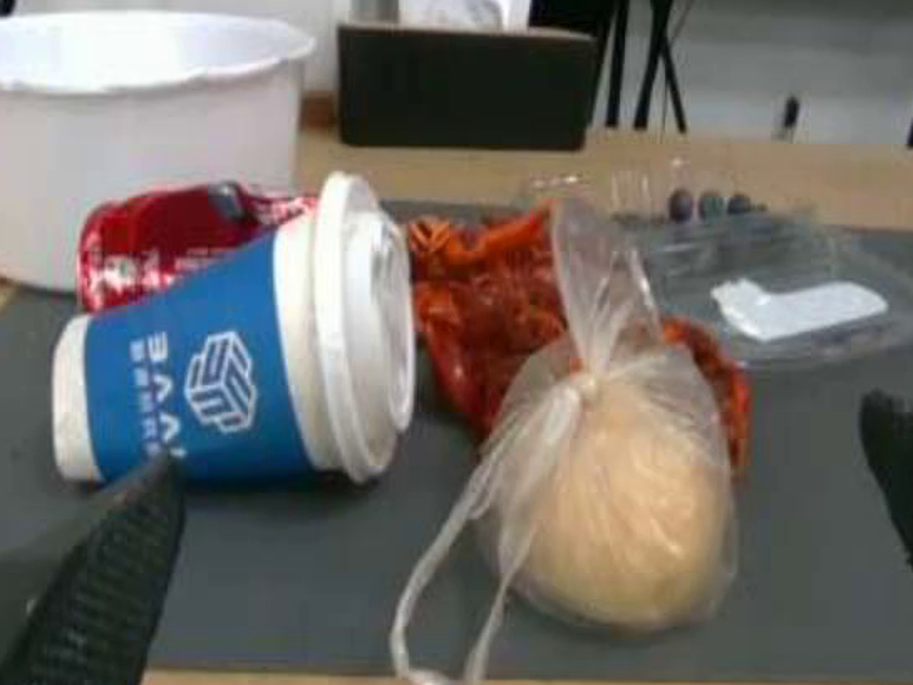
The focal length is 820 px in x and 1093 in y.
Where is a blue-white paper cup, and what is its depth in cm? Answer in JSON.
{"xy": [267, 369], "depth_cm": 28.5}
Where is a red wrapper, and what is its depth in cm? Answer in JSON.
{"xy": [144, 243], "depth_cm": 36.6}
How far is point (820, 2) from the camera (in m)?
2.698
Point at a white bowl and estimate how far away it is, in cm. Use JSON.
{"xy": [72, 109], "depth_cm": 39.1}
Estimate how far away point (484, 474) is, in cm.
26.7
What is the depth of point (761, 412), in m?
0.393
